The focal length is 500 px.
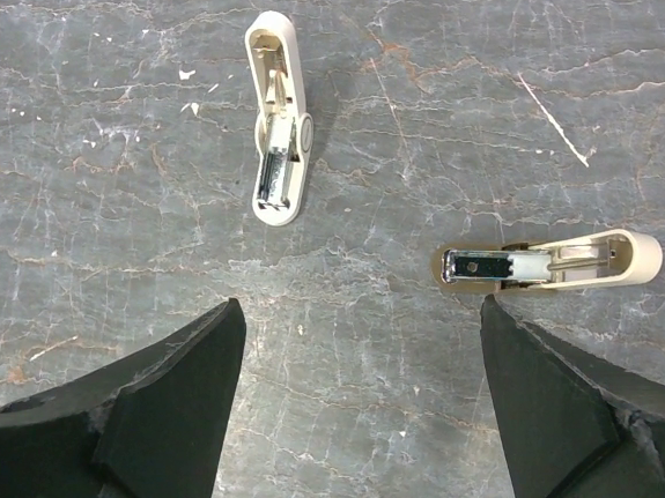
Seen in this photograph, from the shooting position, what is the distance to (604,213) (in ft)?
0.868

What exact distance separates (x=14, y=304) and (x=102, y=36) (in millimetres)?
187

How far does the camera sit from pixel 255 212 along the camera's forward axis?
29.7cm

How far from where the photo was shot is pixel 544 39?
0.948 feet

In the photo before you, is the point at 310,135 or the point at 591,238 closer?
the point at 591,238

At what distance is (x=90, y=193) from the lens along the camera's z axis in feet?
1.083

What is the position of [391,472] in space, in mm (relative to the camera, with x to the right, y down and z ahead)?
(32, 119, 263)

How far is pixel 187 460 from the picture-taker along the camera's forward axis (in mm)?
105

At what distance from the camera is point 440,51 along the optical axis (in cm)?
30.0

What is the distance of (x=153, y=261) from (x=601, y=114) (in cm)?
27.8

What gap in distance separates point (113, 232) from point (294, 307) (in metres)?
0.127

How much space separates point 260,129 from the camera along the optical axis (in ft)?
0.950

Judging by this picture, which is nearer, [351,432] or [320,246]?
[351,432]

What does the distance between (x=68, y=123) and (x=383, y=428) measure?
281 millimetres

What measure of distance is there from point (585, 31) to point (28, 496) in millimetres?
331

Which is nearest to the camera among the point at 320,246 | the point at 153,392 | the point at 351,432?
the point at 153,392

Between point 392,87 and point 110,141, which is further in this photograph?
point 110,141

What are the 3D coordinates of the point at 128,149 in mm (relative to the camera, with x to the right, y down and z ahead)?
(-130, -64, 330)

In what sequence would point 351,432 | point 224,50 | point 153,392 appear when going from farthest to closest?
point 224,50 → point 351,432 → point 153,392

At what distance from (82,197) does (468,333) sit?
255mm

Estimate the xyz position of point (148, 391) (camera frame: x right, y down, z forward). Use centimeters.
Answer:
(-3.1, 2.4, 8.7)

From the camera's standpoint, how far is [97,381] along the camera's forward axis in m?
0.089

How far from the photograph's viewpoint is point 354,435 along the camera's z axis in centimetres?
27.0
